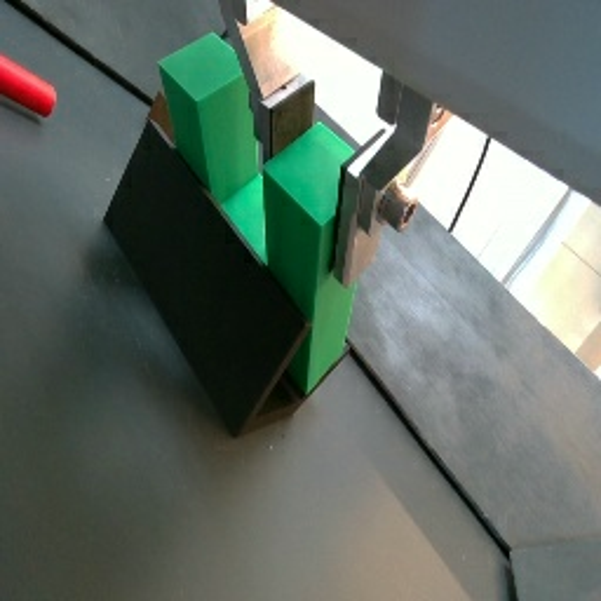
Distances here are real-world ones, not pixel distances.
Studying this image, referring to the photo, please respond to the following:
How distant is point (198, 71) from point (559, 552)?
0.352 m

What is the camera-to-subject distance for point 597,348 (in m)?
2.050

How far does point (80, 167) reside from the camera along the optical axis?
0.726 ft

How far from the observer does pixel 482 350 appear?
386mm

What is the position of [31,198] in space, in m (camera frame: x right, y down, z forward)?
(-0.118, -0.036, 0.165)

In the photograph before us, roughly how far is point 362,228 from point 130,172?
0.135 meters

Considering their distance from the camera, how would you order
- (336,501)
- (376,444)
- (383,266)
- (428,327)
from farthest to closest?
1. (383,266)
2. (428,327)
3. (376,444)
4. (336,501)

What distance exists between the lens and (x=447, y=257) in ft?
1.445

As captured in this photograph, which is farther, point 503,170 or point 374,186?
point 503,170

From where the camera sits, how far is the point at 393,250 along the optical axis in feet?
1.432

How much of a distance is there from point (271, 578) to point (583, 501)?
34.5 centimetres

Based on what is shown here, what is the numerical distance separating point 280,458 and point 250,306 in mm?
56

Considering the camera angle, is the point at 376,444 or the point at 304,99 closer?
the point at 304,99

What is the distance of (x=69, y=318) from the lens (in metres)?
0.133

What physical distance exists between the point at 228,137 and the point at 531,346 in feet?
1.238

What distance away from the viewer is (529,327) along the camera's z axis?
40.6 centimetres

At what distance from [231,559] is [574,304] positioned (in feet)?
8.339

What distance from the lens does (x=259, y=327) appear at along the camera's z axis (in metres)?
0.152

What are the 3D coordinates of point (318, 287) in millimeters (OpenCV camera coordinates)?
(9, -4, 141)

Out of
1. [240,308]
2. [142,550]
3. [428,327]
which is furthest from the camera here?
[428,327]

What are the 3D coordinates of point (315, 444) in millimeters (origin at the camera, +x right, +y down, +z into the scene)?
(12, 58, 200)

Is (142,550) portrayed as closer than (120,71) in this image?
Yes

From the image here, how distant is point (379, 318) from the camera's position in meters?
0.390
